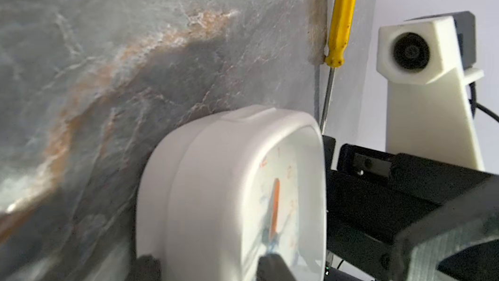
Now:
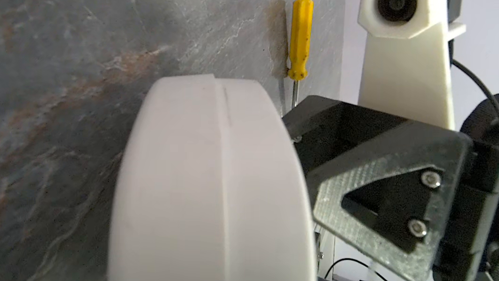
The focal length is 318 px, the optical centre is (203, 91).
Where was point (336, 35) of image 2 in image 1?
[365, 31]
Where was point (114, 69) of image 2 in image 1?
[197, 24]
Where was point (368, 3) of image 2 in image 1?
moved
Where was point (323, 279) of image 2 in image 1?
moved
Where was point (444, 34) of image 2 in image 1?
moved
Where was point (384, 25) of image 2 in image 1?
moved
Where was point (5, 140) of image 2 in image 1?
[116, 72]
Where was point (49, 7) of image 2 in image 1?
out of view
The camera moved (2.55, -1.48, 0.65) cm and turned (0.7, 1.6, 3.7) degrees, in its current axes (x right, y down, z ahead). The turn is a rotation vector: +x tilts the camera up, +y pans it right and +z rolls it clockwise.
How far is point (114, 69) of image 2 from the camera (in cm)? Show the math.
In image 1: (197, 24)
Lens distortion: small
Without the rotation = (197, 24) rotated by (-0.7, -1.6, -3.7) degrees = (184, 29)
Parallax in x = 184 − 114 = 70 px
Pixels from centre = 184 − 203 = -19 px
Depth = (focal length × move right − pixels from centre × move ahead) / parallax = (318 × 2.55 − (-19) × 0.65) / 70 = (810.9 − (-12.35)) / 70 = 823.25 / 70 = 11.8 cm
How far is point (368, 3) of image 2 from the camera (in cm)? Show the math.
In image 1: it moved, so can't triangulate
Depth ≈ 15.8 cm
